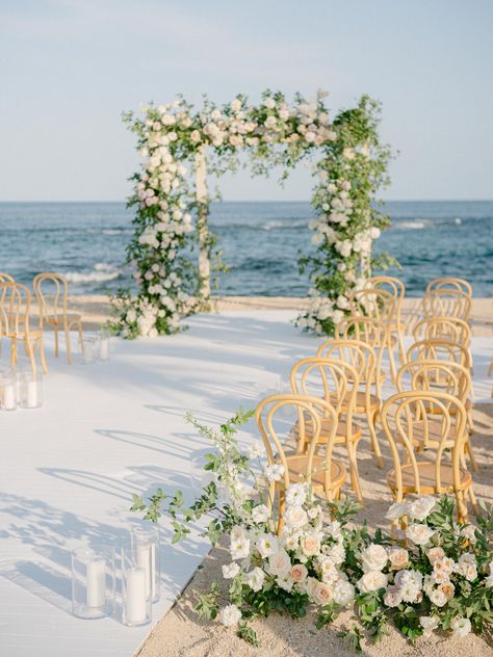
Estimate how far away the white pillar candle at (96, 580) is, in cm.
329.7
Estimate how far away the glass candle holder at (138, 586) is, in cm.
323.8
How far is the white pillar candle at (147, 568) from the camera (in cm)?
332.2
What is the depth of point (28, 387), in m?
6.641
